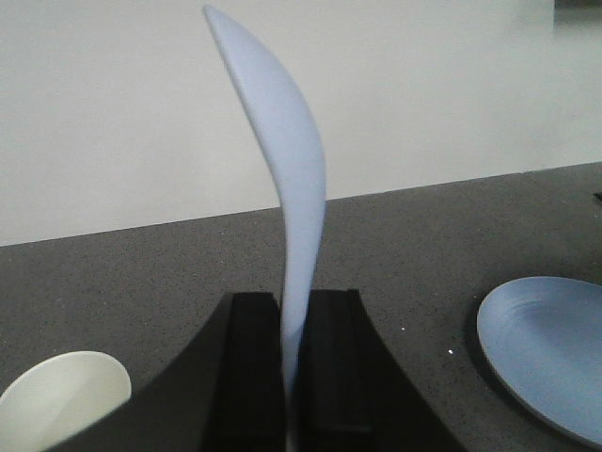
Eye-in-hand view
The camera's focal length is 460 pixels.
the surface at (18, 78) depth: 57 cm
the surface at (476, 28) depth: 69 cm
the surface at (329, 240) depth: 68 cm
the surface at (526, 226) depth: 71 cm
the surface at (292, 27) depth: 62 cm
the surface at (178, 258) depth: 65 cm
